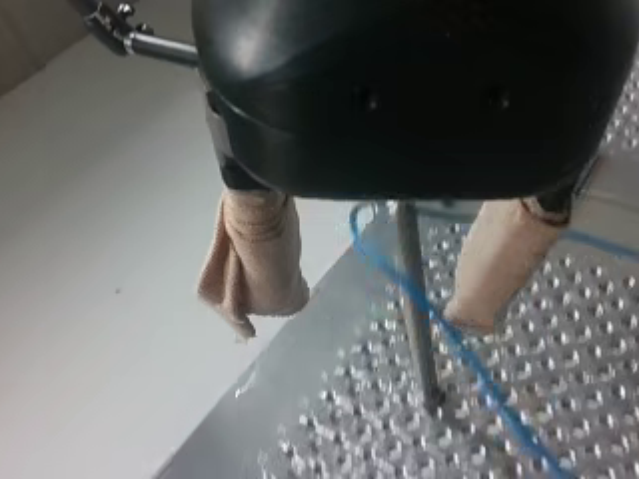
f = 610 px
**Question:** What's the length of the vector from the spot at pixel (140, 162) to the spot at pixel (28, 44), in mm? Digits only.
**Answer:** 927

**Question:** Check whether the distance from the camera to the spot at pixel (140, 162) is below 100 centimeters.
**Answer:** Nope.

